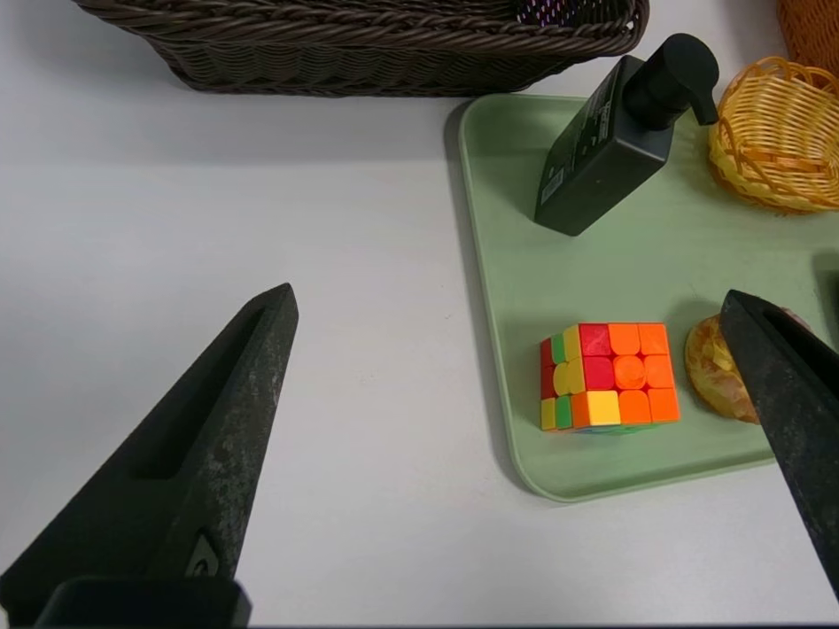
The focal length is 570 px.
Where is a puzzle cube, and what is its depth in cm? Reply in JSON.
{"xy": [607, 360], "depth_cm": 30.4}
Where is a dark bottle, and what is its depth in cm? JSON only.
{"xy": [607, 156], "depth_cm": 29.7}
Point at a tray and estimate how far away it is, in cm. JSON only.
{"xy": [686, 244], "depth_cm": 41.0}
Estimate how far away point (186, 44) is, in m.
0.276
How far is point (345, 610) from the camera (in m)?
0.290
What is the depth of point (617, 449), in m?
0.352
